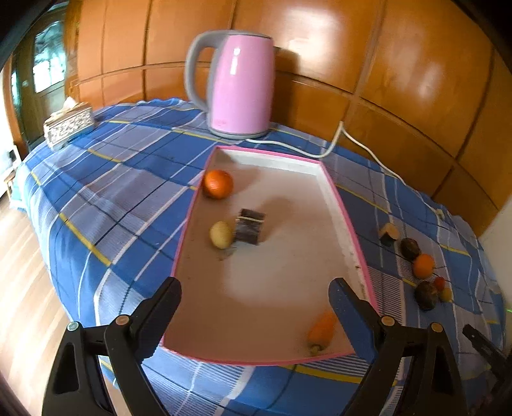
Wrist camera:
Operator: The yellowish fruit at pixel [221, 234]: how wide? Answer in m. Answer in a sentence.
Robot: The real width of the yellowish fruit at pixel [221, 234] is roughly 0.024 m.
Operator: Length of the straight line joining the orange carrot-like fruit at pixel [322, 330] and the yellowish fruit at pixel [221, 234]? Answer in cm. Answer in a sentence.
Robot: The distance of the orange carrot-like fruit at pixel [322, 330] from the yellowish fruit at pixel [221, 234] is about 13.2 cm.
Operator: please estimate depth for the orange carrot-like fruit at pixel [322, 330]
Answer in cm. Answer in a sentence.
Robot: The orange carrot-like fruit at pixel [322, 330] appears at a camera distance of 14.4 cm.
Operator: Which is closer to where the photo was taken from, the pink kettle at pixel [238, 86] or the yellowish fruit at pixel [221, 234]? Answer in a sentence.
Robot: Comparing how far the pink kettle at pixel [238, 86] and the yellowish fruit at pixel [221, 234] are from the camera, the nearer is the yellowish fruit.
